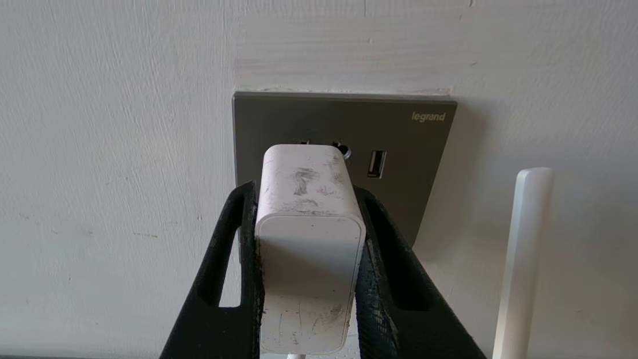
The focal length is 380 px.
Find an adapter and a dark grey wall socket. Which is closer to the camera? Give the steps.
Adapter: at (310, 242), depth ≈ 9.7 cm
Dark grey wall socket: at (408, 149), depth ≈ 15.6 cm
Comparison: 9.7 < 15.6
Closer: adapter
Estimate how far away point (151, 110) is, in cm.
16.1
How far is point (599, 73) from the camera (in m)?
0.144
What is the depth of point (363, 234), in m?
0.096
